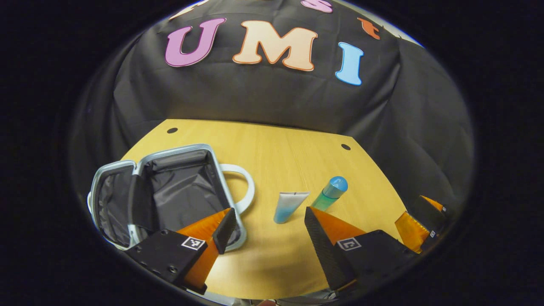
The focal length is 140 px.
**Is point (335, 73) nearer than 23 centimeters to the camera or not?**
no

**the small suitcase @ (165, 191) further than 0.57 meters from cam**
no

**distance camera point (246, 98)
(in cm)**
about 54.5 centimeters

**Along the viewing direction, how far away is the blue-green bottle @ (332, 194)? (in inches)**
about 8.9 inches

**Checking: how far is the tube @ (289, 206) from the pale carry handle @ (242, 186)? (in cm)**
about 16.6 centimeters

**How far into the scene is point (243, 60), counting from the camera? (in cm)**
about 41.2 centimeters

